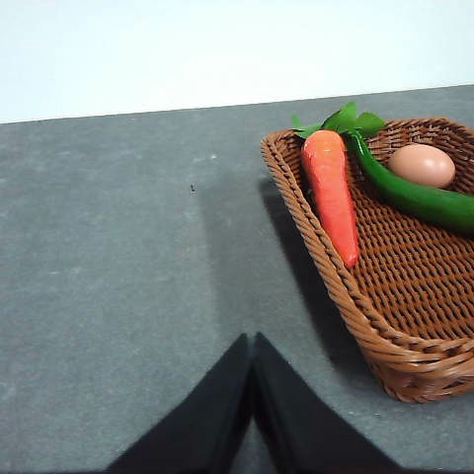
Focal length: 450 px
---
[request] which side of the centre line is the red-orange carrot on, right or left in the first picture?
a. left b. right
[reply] b. right
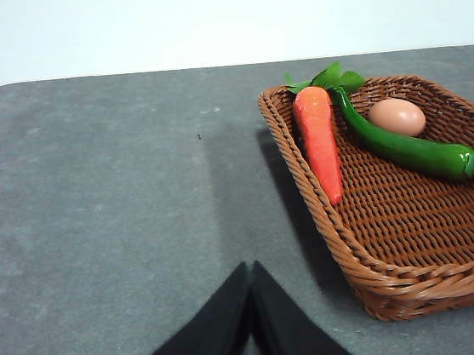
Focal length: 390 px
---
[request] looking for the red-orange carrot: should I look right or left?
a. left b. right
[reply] b. right
